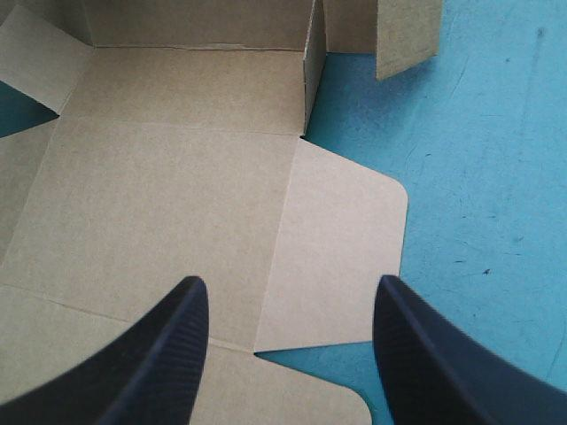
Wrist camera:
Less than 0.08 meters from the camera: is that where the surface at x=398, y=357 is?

nope

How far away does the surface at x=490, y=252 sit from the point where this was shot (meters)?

0.319 meters

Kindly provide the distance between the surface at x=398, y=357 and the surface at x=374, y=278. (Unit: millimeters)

230 millimeters

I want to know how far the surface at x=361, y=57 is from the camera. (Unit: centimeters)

40.8 centimeters

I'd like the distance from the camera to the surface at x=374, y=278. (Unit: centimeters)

32.3 centimeters

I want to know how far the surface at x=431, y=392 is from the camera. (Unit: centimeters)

7.9 centimeters

